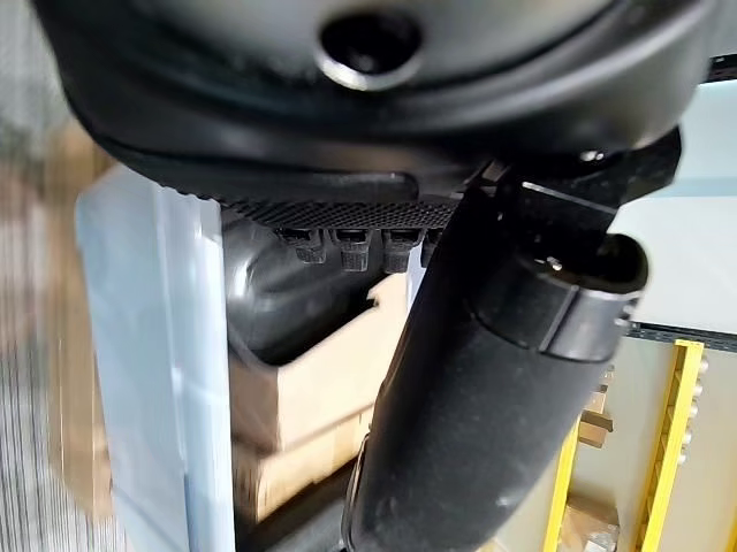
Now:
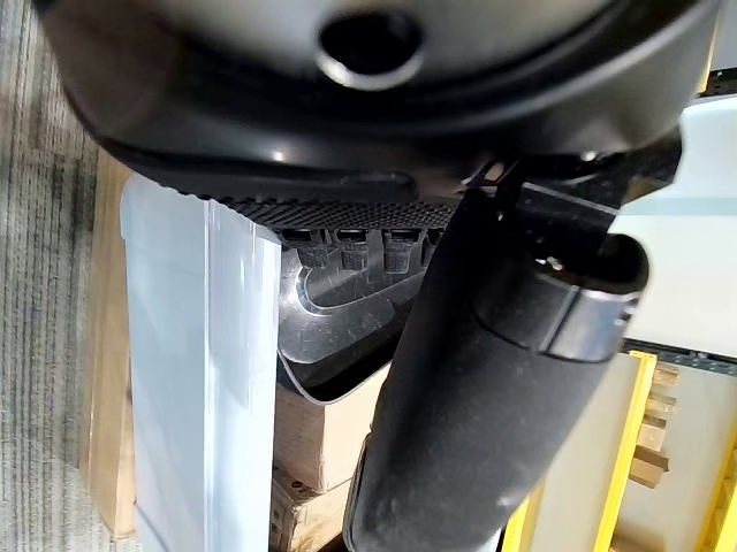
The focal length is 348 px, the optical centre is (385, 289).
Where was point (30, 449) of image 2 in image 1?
[1, 451]
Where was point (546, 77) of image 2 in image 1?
on the gripper
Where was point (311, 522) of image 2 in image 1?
[274, 484]
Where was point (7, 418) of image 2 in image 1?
out of view
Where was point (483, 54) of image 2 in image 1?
on the gripper
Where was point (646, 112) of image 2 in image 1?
on the gripper
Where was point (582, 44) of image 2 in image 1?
on the gripper
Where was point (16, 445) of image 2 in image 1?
out of view
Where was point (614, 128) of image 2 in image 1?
on the gripper
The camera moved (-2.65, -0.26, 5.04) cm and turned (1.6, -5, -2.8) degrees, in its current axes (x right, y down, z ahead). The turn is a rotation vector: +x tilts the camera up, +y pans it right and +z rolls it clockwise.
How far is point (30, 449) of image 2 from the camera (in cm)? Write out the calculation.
In image 1: (1, 451)
Lens distortion: too large to triangulate
Estimated depth ≈ 45.1 cm
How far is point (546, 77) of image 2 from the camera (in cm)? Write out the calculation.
In image 1: it moves with the camera, so can't triangulate
Estimated depth ≈ 4.7 cm
